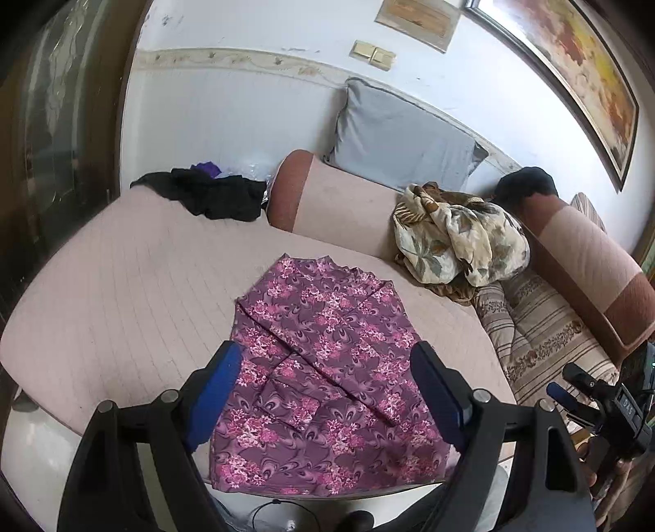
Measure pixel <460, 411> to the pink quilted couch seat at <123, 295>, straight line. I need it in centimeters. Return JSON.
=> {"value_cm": 55.2}
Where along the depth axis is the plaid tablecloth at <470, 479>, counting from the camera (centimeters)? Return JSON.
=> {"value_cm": null}
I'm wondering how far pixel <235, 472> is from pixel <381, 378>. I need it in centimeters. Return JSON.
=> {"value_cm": 30.6}
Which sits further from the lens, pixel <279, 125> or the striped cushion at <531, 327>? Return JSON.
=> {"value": "pixel <279, 125>"}
